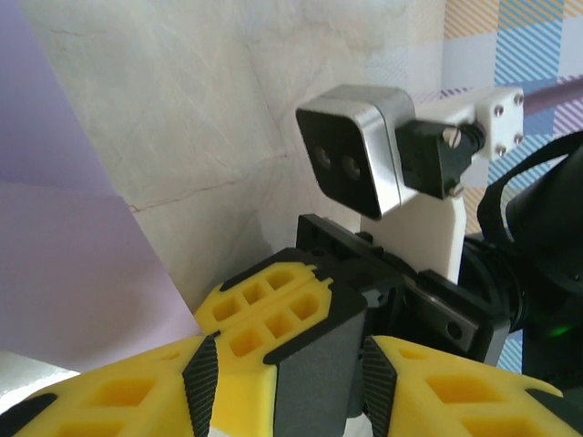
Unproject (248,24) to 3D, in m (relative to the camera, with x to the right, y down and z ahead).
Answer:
(-0.017, -0.089, 0.161)

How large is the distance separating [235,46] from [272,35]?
32mm

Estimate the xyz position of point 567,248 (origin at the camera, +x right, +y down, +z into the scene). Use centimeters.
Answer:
(11.5, 1.2, 14.4)

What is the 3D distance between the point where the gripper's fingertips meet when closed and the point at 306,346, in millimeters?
16

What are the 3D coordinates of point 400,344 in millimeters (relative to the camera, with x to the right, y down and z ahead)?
(26, 29, 82)

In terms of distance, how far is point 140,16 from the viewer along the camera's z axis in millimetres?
115

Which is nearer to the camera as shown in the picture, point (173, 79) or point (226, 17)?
point (173, 79)

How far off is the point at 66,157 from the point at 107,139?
0.052ft

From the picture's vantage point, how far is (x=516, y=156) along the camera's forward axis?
575 mm

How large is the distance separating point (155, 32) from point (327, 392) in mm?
136

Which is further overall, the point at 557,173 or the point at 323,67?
the point at 323,67

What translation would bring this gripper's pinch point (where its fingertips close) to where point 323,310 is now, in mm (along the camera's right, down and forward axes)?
(12, -5, 26)

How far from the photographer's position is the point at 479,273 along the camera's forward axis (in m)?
0.159

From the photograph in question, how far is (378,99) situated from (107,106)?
84 millimetres

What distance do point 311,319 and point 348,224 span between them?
169 millimetres

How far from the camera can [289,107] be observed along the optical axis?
0.195 metres

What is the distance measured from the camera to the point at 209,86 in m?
0.144

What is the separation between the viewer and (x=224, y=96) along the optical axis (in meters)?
0.152

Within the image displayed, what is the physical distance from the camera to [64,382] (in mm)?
67

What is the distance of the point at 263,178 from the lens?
0.179 meters

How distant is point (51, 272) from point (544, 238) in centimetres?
18.2

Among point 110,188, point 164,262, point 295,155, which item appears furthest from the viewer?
point 295,155

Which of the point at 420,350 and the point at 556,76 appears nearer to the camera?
the point at 420,350

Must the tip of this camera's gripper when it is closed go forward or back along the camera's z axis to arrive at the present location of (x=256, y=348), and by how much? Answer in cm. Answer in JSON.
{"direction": "forward", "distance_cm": 2.7}

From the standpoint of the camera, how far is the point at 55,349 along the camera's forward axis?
0.098m

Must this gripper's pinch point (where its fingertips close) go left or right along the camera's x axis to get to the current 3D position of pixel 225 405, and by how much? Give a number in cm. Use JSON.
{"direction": "left", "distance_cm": 2.0}

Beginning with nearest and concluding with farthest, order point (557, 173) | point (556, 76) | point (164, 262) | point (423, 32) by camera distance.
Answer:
1. point (164, 262)
2. point (557, 173)
3. point (423, 32)
4. point (556, 76)
